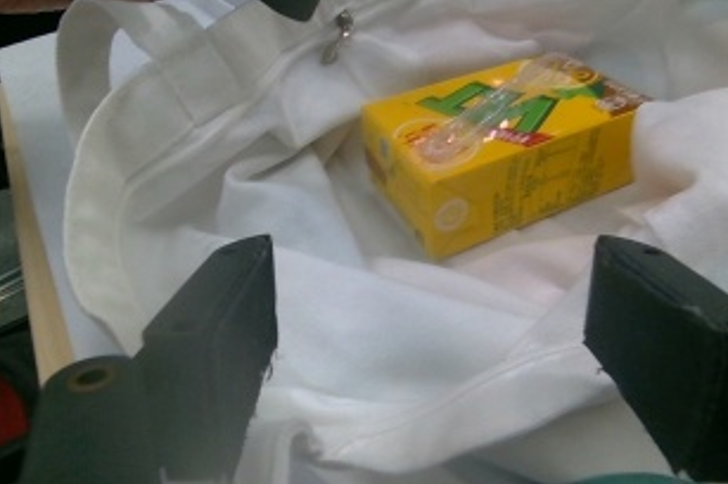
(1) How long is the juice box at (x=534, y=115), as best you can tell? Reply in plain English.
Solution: The estimated length of the juice box at (x=534, y=115) is 4.1 inches.
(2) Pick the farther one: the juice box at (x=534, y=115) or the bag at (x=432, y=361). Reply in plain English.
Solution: Between the bag at (x=432, y=361) and the juice box at (x=534, y=115), the one that lies farther from the camera is the juice box.
